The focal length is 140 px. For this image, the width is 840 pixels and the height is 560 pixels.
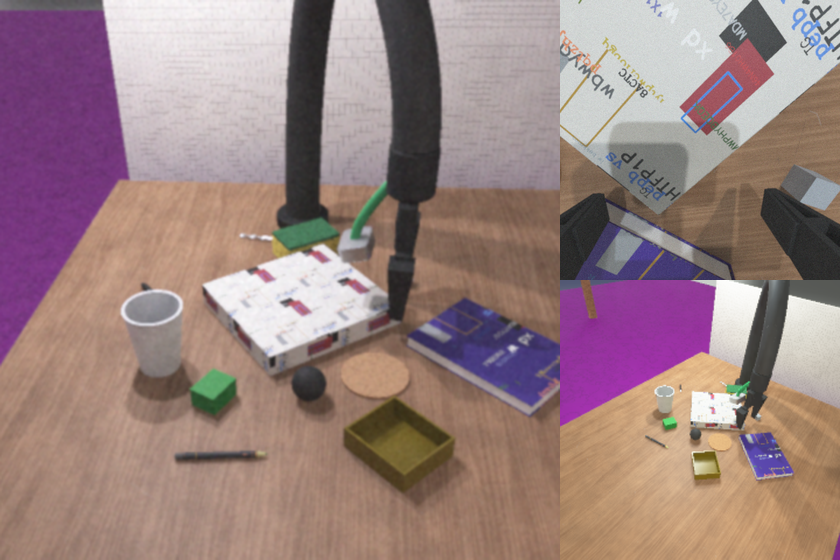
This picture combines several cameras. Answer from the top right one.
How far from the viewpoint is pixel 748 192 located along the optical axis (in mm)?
118

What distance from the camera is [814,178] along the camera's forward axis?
0.325 feet

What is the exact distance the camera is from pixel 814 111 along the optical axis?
4.18 inches

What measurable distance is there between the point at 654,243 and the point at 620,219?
0.100 feet

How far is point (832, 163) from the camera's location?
0.119m

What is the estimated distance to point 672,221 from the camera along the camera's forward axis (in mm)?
118

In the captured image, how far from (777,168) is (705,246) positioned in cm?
9.1

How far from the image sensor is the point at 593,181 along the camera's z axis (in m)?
0.100

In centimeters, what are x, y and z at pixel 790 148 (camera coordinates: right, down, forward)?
(6.3, 0.6, 11.2)

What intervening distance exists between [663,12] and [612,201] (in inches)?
4.86

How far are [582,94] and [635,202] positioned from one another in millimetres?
88

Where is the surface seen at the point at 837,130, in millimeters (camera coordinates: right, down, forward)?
(92, -6, 112)

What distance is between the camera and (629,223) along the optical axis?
10.4 centimetres

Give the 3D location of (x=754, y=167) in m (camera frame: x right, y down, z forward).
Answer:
(0.039, 0.020, 0.113)

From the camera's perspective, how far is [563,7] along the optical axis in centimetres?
4.8

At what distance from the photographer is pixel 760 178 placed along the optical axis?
4.56 inches
